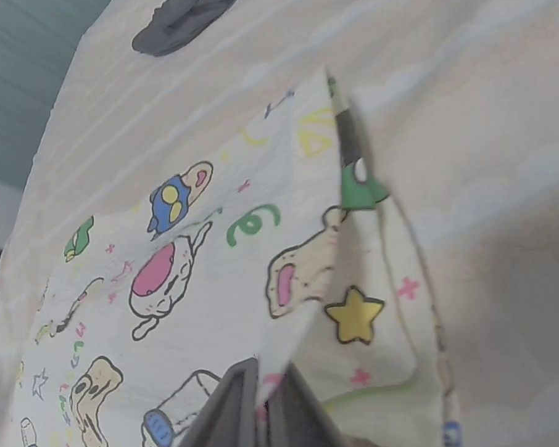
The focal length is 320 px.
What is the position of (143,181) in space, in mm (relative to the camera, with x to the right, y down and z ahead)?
(-117, -35, 258)

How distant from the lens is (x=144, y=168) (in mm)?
266

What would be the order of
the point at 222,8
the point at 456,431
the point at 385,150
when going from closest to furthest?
the point at 456,431 < the point at 385,150 < the point at 222,8

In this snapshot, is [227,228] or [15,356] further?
[15,356]

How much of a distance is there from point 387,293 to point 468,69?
0.358ft

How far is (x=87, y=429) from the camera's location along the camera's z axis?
123 millimetres

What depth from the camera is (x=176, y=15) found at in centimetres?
29.1

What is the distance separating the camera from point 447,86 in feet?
0.43

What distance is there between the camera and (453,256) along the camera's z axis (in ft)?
0.37

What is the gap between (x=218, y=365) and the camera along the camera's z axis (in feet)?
0.34

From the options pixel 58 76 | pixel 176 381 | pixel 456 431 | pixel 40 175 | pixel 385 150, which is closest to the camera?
pixel 456 431

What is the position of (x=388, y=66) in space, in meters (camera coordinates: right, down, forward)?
(0.060, -0.083, 0.156)

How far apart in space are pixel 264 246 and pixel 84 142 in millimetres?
426

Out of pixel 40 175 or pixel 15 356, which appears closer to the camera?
pixel 15 356

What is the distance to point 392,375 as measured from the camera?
97mm

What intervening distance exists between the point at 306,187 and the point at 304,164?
10 mm

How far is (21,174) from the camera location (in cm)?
170.4

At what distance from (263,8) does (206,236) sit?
0.23 meters

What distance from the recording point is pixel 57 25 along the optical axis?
1.10 m

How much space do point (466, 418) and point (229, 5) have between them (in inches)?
14.74

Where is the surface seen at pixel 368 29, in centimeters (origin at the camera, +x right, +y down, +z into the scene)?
(5.7, -11.7, 17.3)

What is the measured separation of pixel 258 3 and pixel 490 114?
24.0 cm

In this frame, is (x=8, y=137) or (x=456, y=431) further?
(x=8, y=137)
